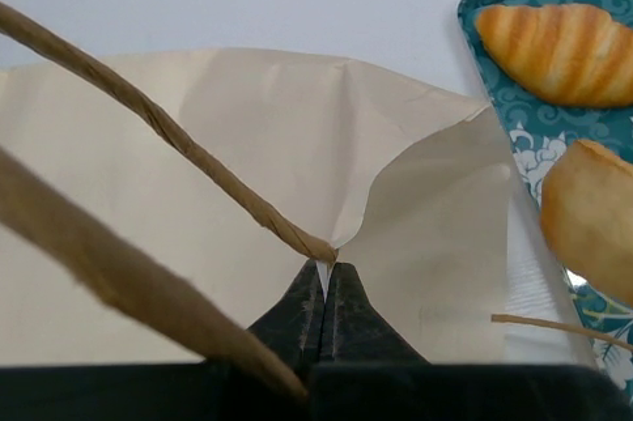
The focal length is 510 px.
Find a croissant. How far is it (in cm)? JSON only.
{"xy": [566, 54], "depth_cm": 34.0}
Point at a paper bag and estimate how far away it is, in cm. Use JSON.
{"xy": [309, 128], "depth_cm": 32.4}
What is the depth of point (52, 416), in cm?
3.3
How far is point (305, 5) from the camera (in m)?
0.414
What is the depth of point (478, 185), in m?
0.303
